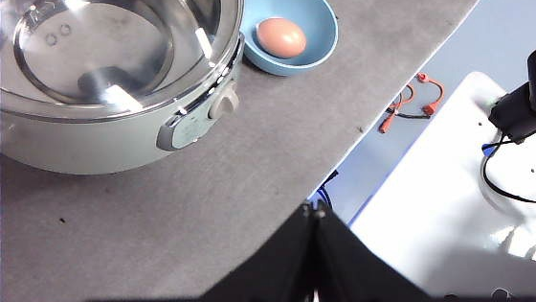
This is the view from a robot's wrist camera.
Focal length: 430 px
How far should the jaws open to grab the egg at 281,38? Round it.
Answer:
6 cm
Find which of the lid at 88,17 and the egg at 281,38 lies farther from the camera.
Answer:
The egg
